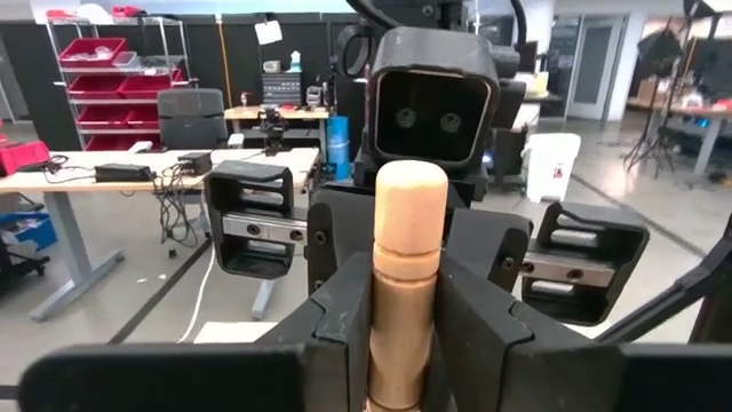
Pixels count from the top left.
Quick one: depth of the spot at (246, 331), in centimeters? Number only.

68.2

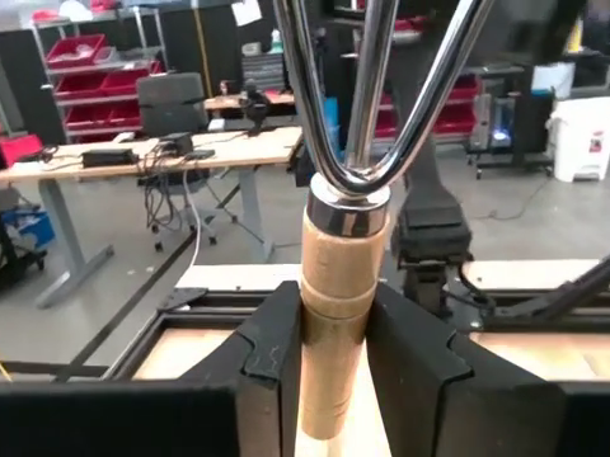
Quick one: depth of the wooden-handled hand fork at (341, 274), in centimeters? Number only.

8.4

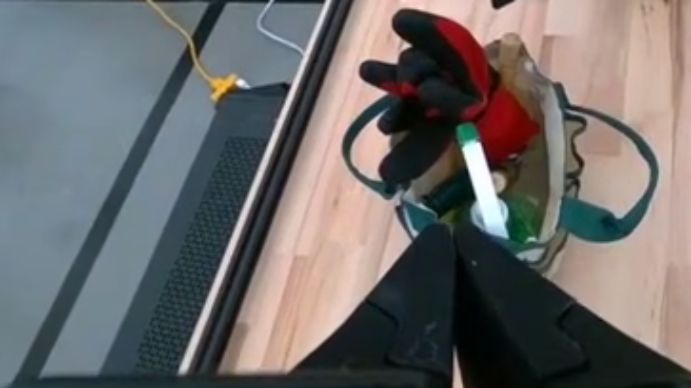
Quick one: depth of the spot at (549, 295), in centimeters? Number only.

7.6

